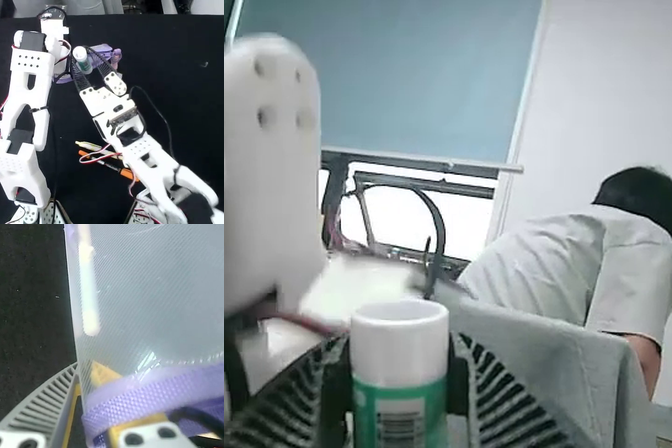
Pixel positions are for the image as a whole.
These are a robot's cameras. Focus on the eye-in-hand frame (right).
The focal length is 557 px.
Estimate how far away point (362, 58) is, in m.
2.749
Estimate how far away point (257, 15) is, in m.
3.099
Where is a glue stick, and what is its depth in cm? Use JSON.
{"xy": [400, 438], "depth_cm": 11.8}
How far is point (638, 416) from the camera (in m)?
0.568
